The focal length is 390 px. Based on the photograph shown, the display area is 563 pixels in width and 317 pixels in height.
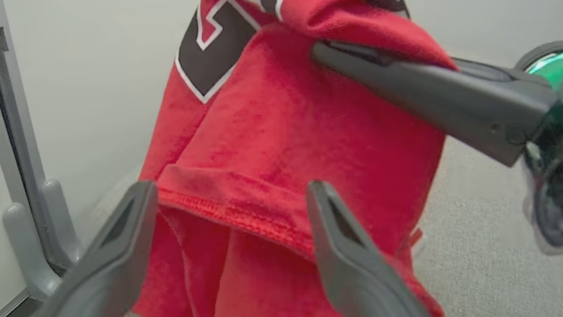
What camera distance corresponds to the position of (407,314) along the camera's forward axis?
0.065 m

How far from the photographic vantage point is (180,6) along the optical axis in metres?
0.903

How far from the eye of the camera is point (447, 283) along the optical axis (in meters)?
0.331

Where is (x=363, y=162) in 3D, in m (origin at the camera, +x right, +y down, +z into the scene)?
(0.031, 0.002, 0.151)

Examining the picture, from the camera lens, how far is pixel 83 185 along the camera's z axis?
2.378 feet

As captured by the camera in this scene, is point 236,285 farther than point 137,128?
No

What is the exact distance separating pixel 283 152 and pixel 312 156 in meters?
0.012

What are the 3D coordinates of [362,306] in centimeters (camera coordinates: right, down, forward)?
(1.4, 2.6, 6.9)

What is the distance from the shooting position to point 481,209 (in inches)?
16.10

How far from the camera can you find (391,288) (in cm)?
7.0

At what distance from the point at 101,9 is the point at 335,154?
0.682 metres

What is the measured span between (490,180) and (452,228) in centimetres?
11.2

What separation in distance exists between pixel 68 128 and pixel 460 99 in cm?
68.7

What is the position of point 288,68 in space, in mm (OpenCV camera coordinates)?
(2, -34, 151)

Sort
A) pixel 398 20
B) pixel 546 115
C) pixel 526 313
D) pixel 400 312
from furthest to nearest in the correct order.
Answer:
pixel 526 313 → pixel 398 20 → pixel 546 115 → pixel 400 312

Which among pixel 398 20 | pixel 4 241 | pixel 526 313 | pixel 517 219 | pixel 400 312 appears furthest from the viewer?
pixel 4 241

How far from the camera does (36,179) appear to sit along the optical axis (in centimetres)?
61.6

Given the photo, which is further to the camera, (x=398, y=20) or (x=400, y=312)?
(x=398, y=20)

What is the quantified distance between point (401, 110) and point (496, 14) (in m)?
1.238

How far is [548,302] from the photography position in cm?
32.2

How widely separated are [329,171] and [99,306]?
99 millimetres

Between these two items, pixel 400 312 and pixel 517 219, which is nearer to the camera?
pixel 400 312

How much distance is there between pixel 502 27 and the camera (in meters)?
1.178
